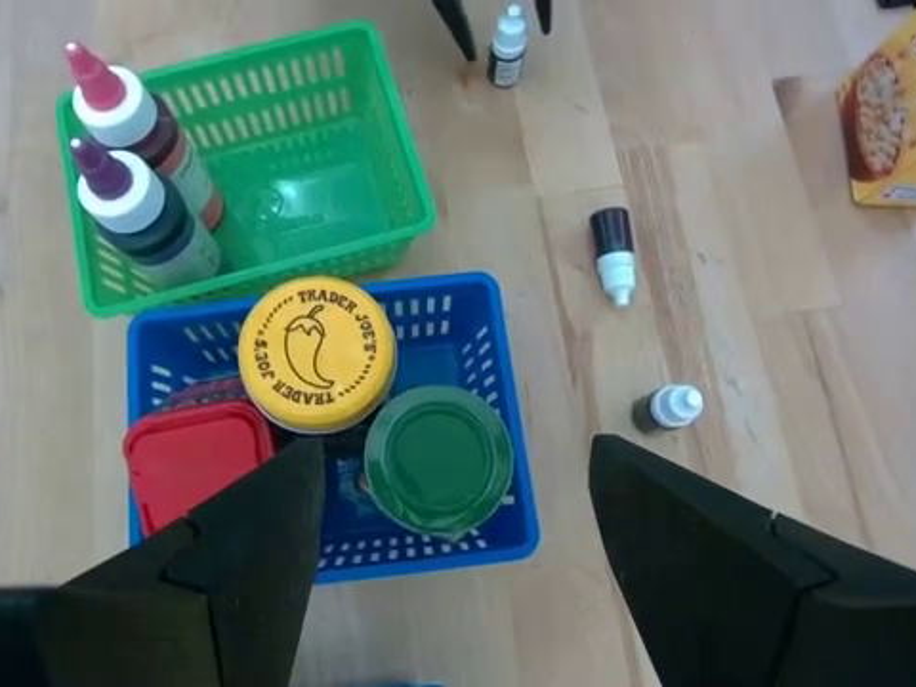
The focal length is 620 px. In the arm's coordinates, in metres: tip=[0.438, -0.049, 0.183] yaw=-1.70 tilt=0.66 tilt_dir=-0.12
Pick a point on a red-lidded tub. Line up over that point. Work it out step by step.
Red-lidded tub: pixel (197, 468)
Spot straight below the gripper: (436, 493)
Error right in the picture ≈ -0.075 m
Error up in the picture ≈ 0.009 m
Picture right, in the arm's axes = (cos(yaw), sin(yaw)) = (cos(-1.70), sin(-1.70)) = (-0.129, -0.992)
Picture up, in the arm's axes = (-sin(yaw), cos(yaw)) = (0.992, -0.129)
Move = error right * picture right + error up * picture up = -0.075 * (-0.129, -0.992) + 0.009 * (0.992, -0.129) = (0.019, 0.073) m
Goal = tip + move = (0.438, -0.049) + (0.019, 0.073) = (0.457, 0.024) m
Distance to move = sqrt(0.019^2 + 0.073^2) = 0.075 m
Lined up to begin with (within 0.02 m)? 0.075 >= 0.02, so no
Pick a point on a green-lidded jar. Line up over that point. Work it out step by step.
Green-lidded jar: pixel (437, 458)
Spot straight below the gripper: (436, 493)
Error right in the picture ≈ 0.001 m
Error up in the picture ≈ 0.010 m
Picture right, in the arm's axes = (cos(yaw), sin(yaw)) = (cos(-1.70), sin(-1.70)) = (-0.129, -0.992)
Picture up, in the arm's axes = (-sin(yaw), cos(yaw)) = (0.992, -0.129)
Move = error right * picture right + error up * picture up = 0.001 * (-0.129, -0.992) + 0.010 * (0.992, -0.129) = (0.010, -0.002) m
Goal = tip + move = (0.438, -0.049) + (0.010, -0.002) = (0.448, -0.051) m
Distance to move = sqrt(0.010^2 + (-0.002)^2) = 0.010 m
Lined up to begin with (within 0.02 m)? 0.010 < 0.02, so yes
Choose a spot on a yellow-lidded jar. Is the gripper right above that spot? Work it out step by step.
Yellow-lidded jar: pixel (321, 353)
Spot straight below the gripper: (436, 493)
Error right in the picture ≈ -0.034 m
Error up in the picture ≈ 0.043 m
Picture right, in the arm's axes = (cos(yaw), sin(yaw)) = (cos(-1.70), sin(-1.70)) = (-0.129, -0.992)
Picture up, in the arm's axes = (-sin(yaw), cos(yaw)) = (0.992, -0.129)
Move = error right * picture right + error up * picture up = -0.034 * (-0.129, -0.992) + 0.043 * (0.992, -0.129) = (0.047, 0.028) m
Goal = tip + move = (0.438, -0.049) + (0.047, 0.028) = (0.485, -0.021) m
Distance to move = sqrt(0.047^2 + 0.028^2) = 0.055 m
Lined up (within 0.02 m)? 0.055 >= 0.02, so no
